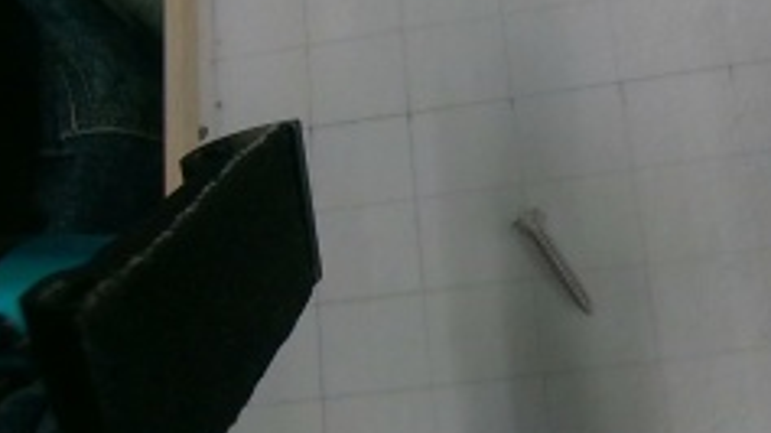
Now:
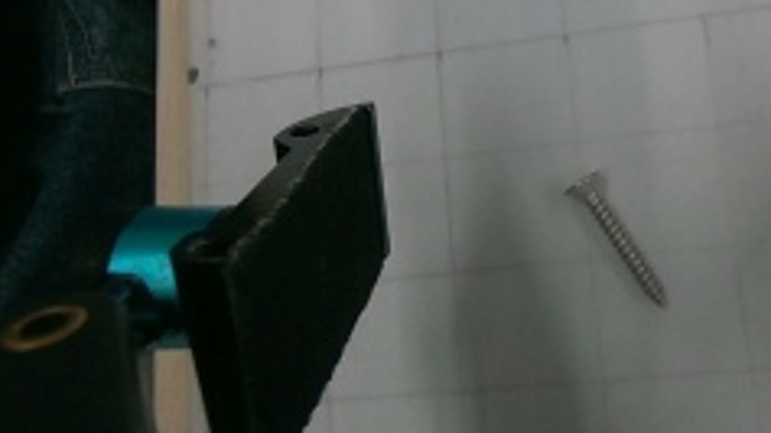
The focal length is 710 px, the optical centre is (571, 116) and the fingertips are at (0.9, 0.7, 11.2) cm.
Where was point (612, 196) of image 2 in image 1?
[549, 227]
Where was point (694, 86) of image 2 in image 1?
[613, 138]
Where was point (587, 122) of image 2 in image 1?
[529, 168]
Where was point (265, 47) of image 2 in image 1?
[264, 109]
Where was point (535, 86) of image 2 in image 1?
[487, 139]
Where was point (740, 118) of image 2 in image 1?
[648, 163]
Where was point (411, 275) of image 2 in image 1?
[387, 294]
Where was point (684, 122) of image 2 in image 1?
[606, 167]
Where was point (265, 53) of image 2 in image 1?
[264, 114]
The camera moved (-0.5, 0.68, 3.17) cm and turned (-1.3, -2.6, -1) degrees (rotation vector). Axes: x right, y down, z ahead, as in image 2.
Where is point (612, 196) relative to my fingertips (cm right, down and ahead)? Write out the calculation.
In image 1: (549, 227)
Lens distortion: small
Without the rotation = (549, 227) rotated by (1.3, 2.6, 1) degrees = (579, 210)
Parallax in x = 579 - 612 = -33 px
Pixels from centre = 579 - 571 = 8 px
Depth = (focal length · move right - pixels from centre · move ahead) / parallax = (710 · (-0.5) - 8 · 3.17) / (-33) = (-355 - 25.36) / (-33) = -380.36 / (-33) = 11.5 cm
Right of the camera = (x - centre x) · depth / focal length = (612 - 571) · 11.5 / 710 = 0.7 cm
Down from the camera = (y - centre y) · depth / focal length = (196 - 116) · 11.5 / 710 = 1.3 cm
Offset = (right, down, depth) - fingertips = (0.7, 1.3, 11.5) - (0.9, 0.7, 11.2) = (-0.2, 0.6, 0.3) cm
Between the fingers? yes
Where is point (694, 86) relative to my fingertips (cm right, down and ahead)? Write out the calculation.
In image 1: (613, 138)
Lens distortion: small
Without the rotation = (613, 138) rotated by (1.3, 2.6, 1) degrees = (645, 123)
Parallax in x = 645 - 694 = -49 px
Pixels from centre = 645 - 571 = 74 px
Depth = (focal length · move right - pixels from centre · move ahead) / parallax = (710 · (-0.5) - 74 · 3.17) / (-49) = (-355 - 234.58) / (-49) = -589.58 / (-49) = 12.0 cm
Right of the camera = (x - centre x) · depth / focal length = (694 - 571) · 12.0 / 710 = 2.1 cm
Down from the camera = (y - centre y) · depth / focal length = (86 - 116) · 12.0 / 710 = -0.5 cm
Offset = (right, down, depth) - fingertips = (2.1, -0.5, 12.0) - (0.9, 0.7, 11.2) = (1.2, -1.2, 0.8) cm
Between the fingers? maybe
